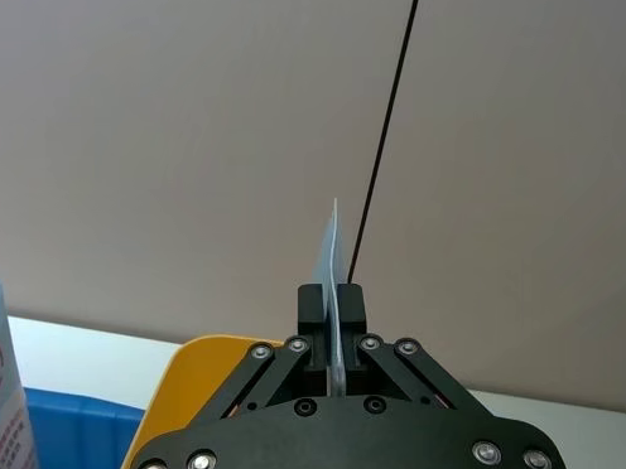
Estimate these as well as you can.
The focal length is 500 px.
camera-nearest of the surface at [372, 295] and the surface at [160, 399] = the surface at [160, 399]
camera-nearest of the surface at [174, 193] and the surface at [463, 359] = the surface at [174, 193]
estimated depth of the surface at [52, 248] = 0.45 m
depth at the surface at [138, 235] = 0.44 m
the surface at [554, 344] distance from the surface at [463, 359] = 0.09 m
